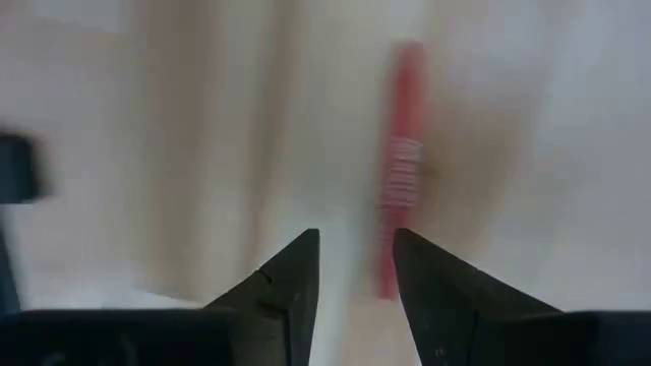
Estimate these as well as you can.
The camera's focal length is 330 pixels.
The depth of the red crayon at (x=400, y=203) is 11.6 centimetres.
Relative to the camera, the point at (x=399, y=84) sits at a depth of 10.1 centimetres.
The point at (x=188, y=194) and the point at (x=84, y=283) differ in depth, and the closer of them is the point at (x=188, y=194).
